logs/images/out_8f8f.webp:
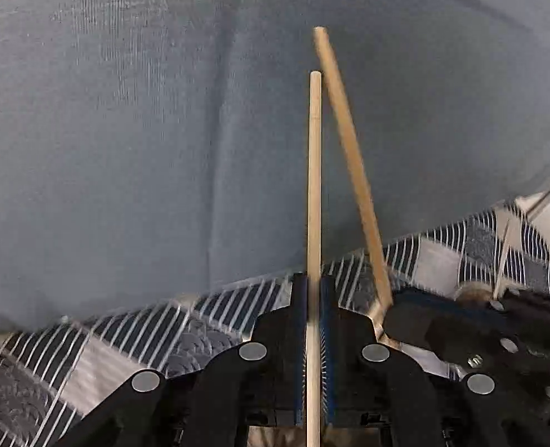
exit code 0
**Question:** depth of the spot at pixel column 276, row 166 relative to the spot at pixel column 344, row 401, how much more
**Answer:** 12.4 cm

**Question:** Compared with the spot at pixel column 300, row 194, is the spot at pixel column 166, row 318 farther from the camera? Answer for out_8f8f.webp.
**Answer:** Yep

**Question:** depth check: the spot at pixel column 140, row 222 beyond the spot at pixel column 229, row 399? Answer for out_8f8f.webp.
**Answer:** Yep

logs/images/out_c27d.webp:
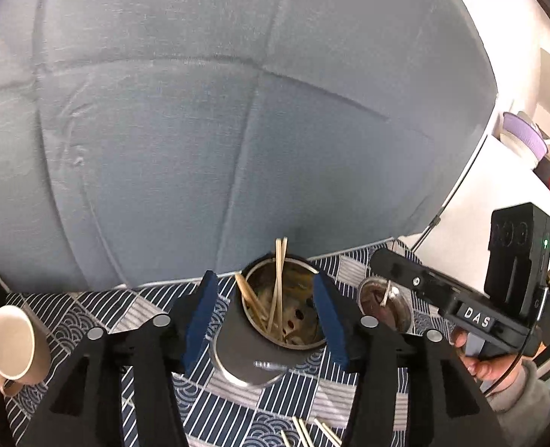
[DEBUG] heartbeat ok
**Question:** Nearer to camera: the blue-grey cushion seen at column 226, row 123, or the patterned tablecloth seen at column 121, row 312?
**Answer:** The blue-grey cushion

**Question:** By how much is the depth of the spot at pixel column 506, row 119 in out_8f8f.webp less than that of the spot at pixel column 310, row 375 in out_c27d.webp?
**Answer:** 6.0 cm

